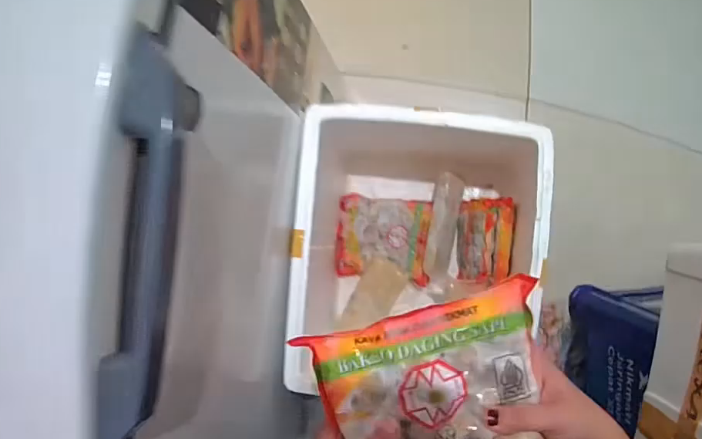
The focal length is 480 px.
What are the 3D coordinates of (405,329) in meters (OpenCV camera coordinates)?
(0.039, 0.077, 0.329)

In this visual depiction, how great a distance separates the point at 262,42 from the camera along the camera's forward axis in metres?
0.584

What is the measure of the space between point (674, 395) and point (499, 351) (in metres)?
0.388

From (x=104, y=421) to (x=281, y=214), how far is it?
0.536 m

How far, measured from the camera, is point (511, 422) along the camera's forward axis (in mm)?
310

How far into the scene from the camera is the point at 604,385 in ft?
2.764

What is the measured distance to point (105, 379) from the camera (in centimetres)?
30.8

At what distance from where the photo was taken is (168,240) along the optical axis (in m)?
0.322

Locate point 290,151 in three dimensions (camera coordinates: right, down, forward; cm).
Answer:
(-10.3, -12.0, 81.9)

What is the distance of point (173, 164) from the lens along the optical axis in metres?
0.318

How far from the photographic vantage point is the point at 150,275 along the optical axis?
1.016 feet

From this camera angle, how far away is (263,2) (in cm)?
57.0

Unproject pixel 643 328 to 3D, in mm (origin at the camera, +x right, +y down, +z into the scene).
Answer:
(535, 164, 727)

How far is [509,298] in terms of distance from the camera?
32.8 centimetres
